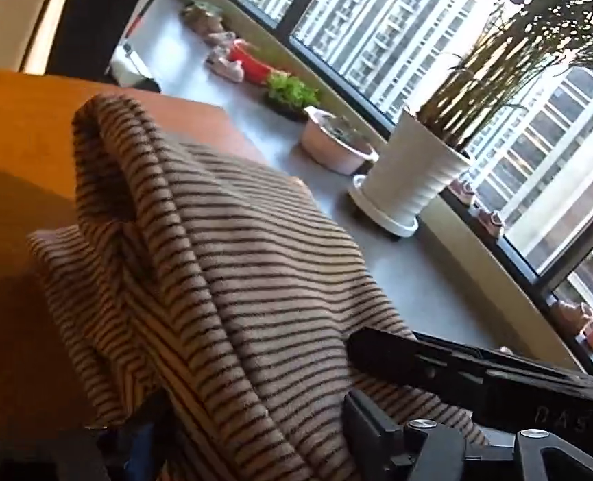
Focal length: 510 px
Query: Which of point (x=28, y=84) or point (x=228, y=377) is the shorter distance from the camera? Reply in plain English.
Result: Of point (x=28, y=84) and point (x=228, y=377), the lower depth value goes to point (x=228, y=377).
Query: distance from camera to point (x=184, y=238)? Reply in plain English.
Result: The distance between the lens and point (x=184, y=238) is 13.0 cm.
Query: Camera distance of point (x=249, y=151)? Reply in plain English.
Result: Point (x=249, y=151) is at a depth of 43.9 cm.
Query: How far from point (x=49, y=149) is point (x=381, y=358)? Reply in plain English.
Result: A straight line from point (x=381, y=358) to point (x=49, y=149) would be 22.7 cm long.
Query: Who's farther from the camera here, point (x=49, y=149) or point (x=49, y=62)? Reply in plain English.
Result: From the camera's viewpoint, the farther of point (x=49, y=149) and point (x=49, y=62) is point (x=49, y=62).
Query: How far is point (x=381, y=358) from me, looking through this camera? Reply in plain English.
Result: Relative to the camera, point (x=381, y=358) sits at a depth of 19.3 cm.
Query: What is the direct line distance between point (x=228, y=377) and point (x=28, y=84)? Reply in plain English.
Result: The estimated distance from point (x=28, y=84) to point (x=228, y=377) is 30.8 cm.
